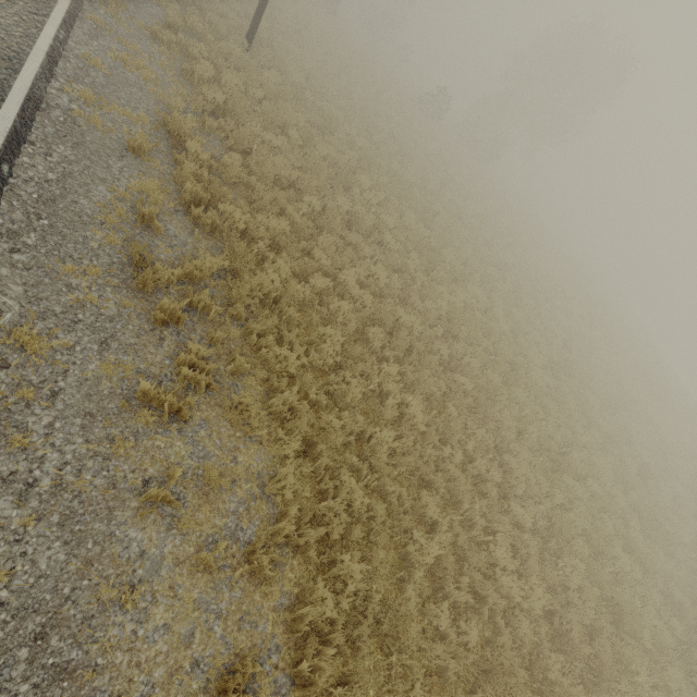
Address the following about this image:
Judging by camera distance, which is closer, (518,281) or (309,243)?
(309,243)

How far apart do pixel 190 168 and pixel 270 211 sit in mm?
1852

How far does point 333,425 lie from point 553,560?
6047mm

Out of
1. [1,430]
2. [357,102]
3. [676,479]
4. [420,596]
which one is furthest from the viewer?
[357,102]

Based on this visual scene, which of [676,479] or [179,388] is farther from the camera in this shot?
[676,479]

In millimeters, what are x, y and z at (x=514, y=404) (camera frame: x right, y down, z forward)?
(4833, 1632, 10141)

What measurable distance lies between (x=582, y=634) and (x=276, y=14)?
26879mm

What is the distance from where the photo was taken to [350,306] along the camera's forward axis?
7605 mm

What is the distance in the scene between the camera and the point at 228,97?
962cm

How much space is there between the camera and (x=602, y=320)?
25.2 m

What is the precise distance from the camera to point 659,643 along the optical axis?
7613mm

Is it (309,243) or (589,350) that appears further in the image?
(589,350)

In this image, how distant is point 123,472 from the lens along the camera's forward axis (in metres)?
3.87

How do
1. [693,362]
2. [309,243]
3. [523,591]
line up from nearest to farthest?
[523,591] → [309,243] → [693,362]

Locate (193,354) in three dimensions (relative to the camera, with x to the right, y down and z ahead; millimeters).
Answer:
(-2237, 86, 5023)

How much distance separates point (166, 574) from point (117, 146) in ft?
24.0

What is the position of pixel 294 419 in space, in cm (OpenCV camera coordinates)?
(-86, 113, 553)

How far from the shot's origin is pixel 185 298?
221 inches

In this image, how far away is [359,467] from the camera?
19.3 feet

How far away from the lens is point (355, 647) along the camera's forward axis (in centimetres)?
442

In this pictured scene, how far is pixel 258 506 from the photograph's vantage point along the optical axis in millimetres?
4559

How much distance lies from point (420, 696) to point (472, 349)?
25.3ft

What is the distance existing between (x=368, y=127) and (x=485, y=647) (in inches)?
783
